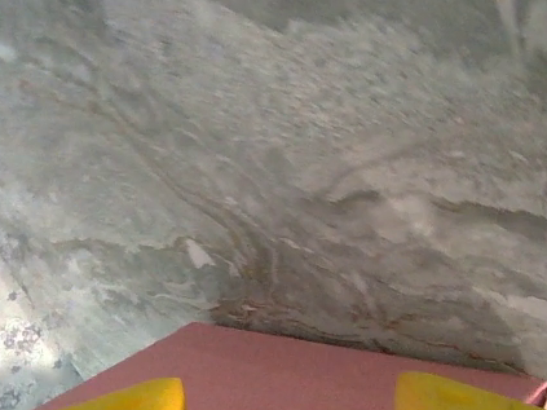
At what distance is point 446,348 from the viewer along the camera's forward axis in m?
0.165

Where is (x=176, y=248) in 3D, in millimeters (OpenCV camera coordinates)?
(-52, 24, 274)

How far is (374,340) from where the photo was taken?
0.191 meters

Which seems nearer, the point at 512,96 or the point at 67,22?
the point at 512,96

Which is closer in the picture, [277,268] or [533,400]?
[533,400]

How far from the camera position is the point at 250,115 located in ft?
0.580

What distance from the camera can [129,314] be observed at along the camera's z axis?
39.4 centimetres

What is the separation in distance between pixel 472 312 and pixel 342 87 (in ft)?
0.253

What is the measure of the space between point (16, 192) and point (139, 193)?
9.40 inches

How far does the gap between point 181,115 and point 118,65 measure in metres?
0.042

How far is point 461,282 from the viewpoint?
147 mm

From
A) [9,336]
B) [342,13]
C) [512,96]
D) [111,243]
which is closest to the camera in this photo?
[512,96]

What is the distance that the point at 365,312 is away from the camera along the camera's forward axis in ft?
0.609

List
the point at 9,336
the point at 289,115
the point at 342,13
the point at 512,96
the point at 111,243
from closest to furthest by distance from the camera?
the point at 512,96
the point at 342,13
the point at 289,115
the point at 111,243
the point at 9,336

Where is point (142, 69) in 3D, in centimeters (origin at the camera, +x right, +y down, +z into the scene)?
(-5.4, -5.6, 21.0)

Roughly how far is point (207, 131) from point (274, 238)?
0.165 feet

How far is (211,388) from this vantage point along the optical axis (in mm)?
201

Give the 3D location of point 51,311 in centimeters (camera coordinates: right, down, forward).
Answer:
(-26.9, 12.9, 61.5)

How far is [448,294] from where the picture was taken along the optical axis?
0.152 m

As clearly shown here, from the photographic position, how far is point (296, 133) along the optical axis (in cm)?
16.5

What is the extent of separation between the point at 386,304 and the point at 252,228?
0.212 ft
